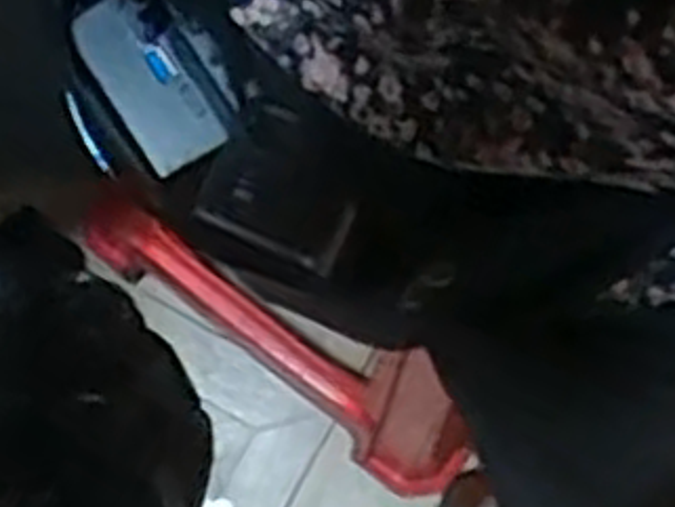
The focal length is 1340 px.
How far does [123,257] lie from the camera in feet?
3.662

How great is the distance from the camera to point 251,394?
3.762ft

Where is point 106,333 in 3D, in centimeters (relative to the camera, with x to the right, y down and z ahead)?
(-18.6, 6.4, 106.6)

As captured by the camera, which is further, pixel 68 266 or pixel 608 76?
pixel 68 266

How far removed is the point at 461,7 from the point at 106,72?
184mm

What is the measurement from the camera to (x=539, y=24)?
0.318 m

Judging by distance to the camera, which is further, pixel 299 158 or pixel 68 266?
pixel 68 266

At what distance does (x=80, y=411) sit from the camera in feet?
3.334

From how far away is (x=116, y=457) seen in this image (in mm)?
1006

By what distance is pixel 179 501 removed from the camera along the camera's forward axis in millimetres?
1033

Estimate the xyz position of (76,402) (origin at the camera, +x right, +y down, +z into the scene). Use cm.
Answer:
(-20.0, 11.5, 101.9)

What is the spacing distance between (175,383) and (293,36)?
67.9 centimetres

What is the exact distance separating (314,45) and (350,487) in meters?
0.756

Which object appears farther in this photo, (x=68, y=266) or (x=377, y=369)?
(x=68, y=266)

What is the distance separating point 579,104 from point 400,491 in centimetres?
81.4

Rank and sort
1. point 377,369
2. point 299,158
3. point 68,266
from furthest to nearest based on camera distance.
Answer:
1. point 68,266
2. point 377,369
3. point 299,158

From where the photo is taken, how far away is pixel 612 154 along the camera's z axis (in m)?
0.361

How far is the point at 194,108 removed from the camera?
1.565ft

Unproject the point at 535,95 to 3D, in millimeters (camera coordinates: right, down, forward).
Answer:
(54, -43, 370)

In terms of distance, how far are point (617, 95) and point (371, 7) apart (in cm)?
7.3

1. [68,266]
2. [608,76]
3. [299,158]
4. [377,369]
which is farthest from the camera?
[68,266]

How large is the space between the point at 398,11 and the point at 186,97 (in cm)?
14.6

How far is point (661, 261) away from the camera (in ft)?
1.641
